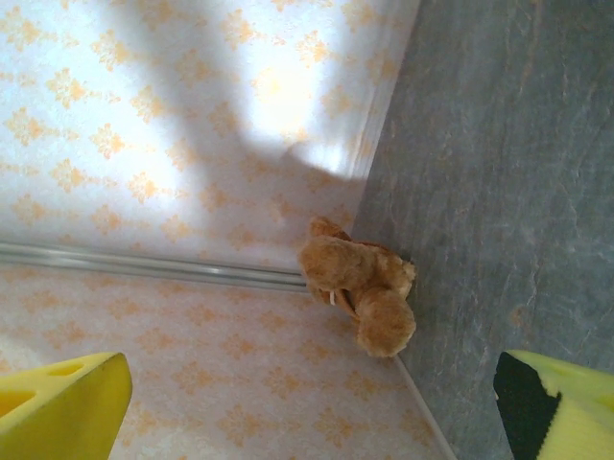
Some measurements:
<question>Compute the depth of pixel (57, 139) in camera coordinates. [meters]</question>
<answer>The camera is 0.616 m from pixel (57, 139).</answer>
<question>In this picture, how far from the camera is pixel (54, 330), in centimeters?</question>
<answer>53.4 cm, roughly.</answer>
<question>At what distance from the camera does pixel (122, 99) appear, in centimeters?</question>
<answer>Approximately 60.8 cm.</answer>
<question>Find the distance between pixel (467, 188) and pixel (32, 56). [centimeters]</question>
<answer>About 65.0 cm.</answer>
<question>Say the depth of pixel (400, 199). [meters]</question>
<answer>Estimated at 0.591 m.</answer>
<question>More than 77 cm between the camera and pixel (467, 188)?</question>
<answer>No</answer>
